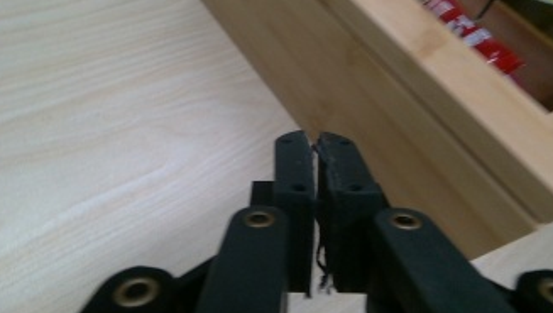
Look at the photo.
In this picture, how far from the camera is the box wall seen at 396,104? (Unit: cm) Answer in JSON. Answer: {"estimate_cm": 13.4}
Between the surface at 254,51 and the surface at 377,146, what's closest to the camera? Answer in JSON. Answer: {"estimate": "surface at 377,146"}
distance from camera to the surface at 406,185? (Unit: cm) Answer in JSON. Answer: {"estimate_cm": 14.9}
